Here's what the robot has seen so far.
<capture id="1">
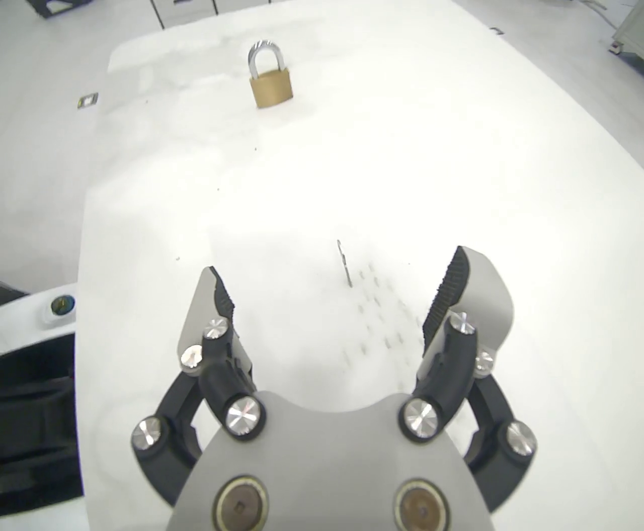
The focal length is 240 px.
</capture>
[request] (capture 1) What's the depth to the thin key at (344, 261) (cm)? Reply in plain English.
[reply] The photo places the thin key at (344, 261) at a depth of 19 cm.
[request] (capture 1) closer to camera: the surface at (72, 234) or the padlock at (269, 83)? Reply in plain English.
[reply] Between the surface at (72, 234) and the padlock at (269, 83), the one closer to the camera is the padlock at (269, 83).
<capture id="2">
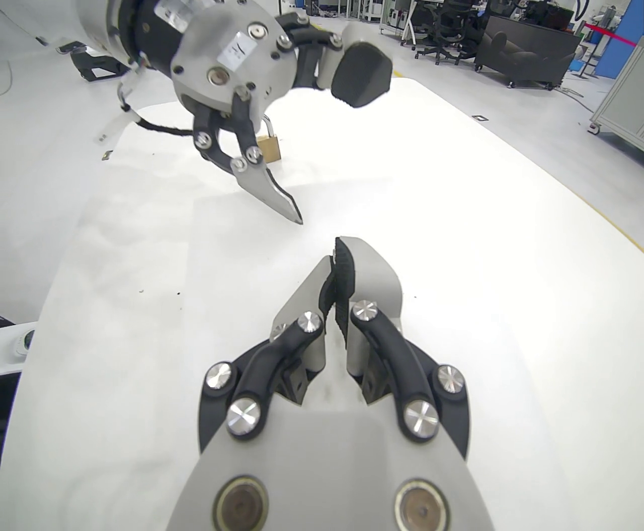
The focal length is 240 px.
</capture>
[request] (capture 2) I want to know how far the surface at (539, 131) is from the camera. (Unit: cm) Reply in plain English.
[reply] The z-distance from the camera to the surface at (539, 131) is 206 cm.
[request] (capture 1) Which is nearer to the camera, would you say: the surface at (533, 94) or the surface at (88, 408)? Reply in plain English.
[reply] Between the surface at (533, 94) and the surface at (88, 408), the one closer to the camera is the surface at (88, 408).
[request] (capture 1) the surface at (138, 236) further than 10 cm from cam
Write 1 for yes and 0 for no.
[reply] 1
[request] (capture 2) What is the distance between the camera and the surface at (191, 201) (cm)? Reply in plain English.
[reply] The surface at (191, 201) is at a depth of 28 cm.
